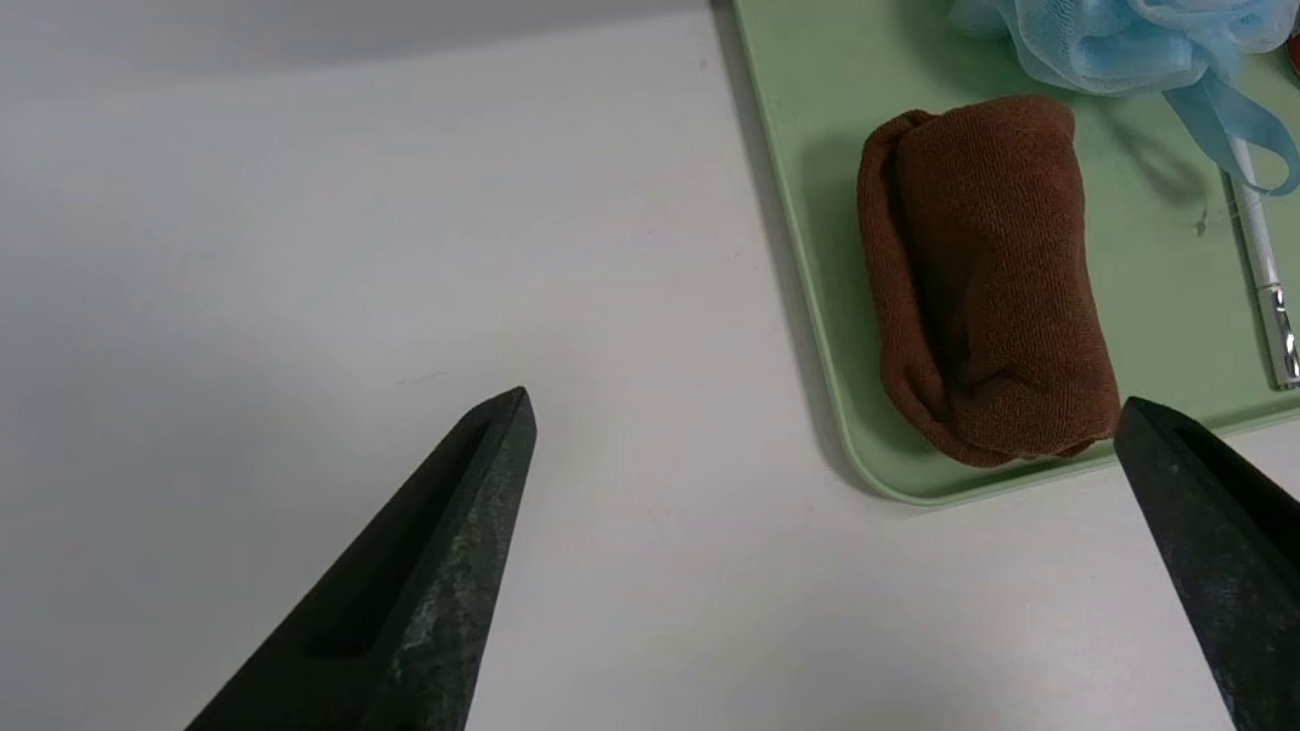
How wide does the hand have to open to take the brown towel near <999, 378>?
73 mm.
Not the pixel distance, the real one: how far is the brown towel near <999, 378> from the slim white pen near <1247, 198>?
183 mm.
How big is the brown towel near <999, 378> along its longest side?
122 mm.
